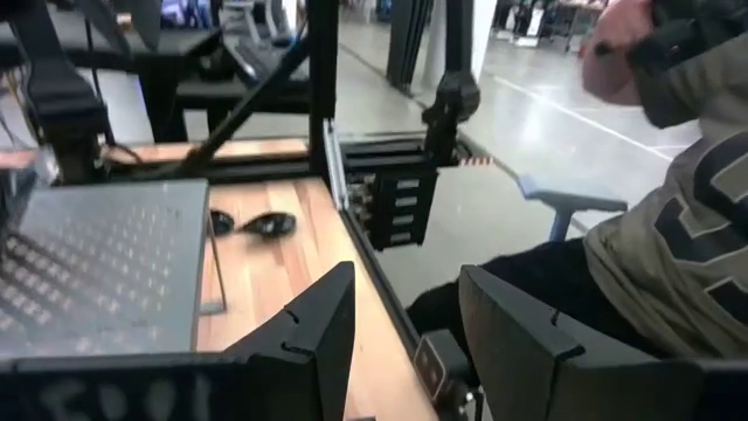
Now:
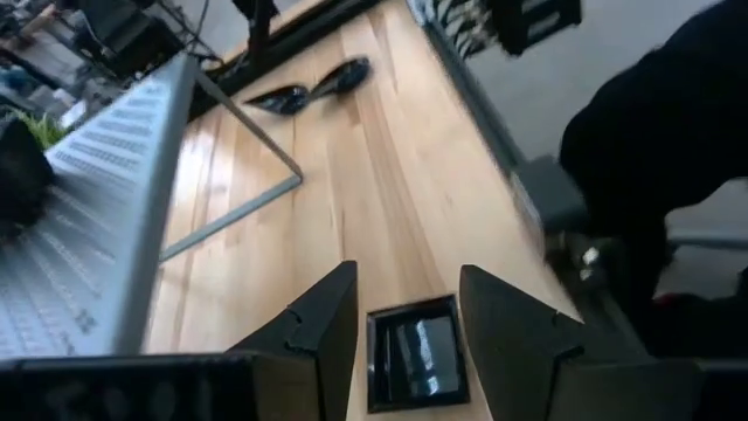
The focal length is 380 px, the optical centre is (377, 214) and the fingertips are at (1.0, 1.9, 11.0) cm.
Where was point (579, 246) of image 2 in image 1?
[461, 391]
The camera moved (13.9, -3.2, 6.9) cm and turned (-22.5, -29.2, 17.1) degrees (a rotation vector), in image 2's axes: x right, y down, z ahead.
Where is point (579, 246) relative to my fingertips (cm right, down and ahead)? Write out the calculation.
Match in image 1: (461, 391)
Lens distortion: small
Without the rotation = (461, 391) rotated by (22.5, 29.2, -17.1) degrees = (733, 186)
Parallax in x = 733 - 579 = 154 px
Pixels from centre = 733 - 377 = 356 px
Depth = (focal length * move right - pixels from centre * move ahead) / parallax = (380 * 13.9 - 356 * 6.9) / 154 = (5282 - 2456.4) / 154 = 2825.6 / 154 = 18.3 cm
Right of the camera = (x - centre x) * depth / focal length = (579 - 377) * 18.3 / 380 = 9.7 cm
Down from the camera = (y - centre y) * depth / focal length = (246 - 214) * 18.3 / 380 = 1.5 cm
Offset = (right, down, depth) - fingertips = (9.7, 1.5, 18.3) - (1.0, 1.9, 11.0) = (8.7, -0.4, 7.3) cm
Between the fingers? no
